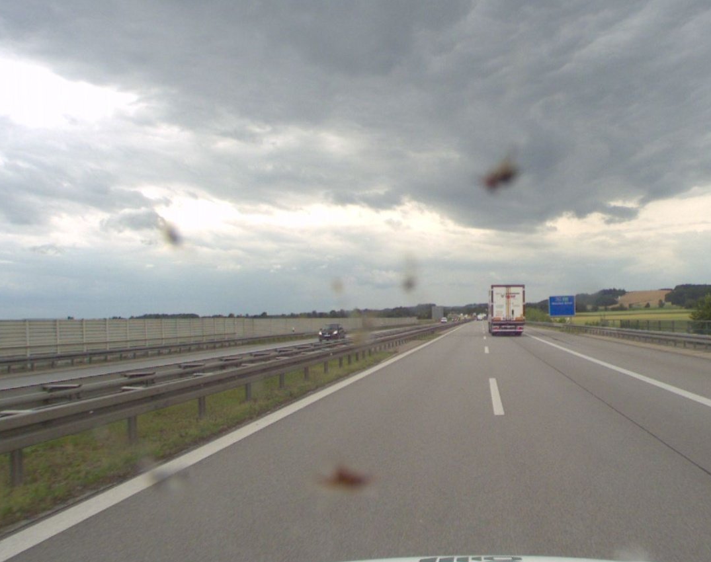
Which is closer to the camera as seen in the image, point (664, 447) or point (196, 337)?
point (664, 447)

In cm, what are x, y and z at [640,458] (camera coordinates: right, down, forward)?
(306, 187, 636)

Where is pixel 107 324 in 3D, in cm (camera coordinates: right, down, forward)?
(-1272, 234, 3669)

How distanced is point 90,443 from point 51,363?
25.8 meters

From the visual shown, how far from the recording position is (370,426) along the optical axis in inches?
360

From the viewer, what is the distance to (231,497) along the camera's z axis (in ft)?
18.7

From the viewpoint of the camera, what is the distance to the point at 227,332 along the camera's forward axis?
2062 inches

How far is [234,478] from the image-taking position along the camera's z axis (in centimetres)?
643

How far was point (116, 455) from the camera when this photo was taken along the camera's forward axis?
7.75 m

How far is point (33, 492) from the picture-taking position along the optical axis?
615 cm

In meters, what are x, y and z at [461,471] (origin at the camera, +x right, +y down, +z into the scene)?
(1.08, 1.87, 6.21)

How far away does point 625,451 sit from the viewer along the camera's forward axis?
6723mm

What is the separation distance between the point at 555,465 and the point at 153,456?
177 inches

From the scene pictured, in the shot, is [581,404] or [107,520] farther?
[581,404]

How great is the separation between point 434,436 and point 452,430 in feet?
1.31

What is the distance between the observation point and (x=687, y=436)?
743 cm

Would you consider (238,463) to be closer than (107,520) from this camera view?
No

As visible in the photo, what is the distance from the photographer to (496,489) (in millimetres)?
5524

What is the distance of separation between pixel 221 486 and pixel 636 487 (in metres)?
3.77

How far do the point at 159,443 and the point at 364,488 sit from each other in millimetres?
3422

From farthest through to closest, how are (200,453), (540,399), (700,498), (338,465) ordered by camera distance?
(540,399) → (200,453) → (338,465) → (700,498)

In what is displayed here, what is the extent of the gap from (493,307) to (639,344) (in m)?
16.9

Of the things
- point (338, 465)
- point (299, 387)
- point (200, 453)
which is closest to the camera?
point (338, 465)
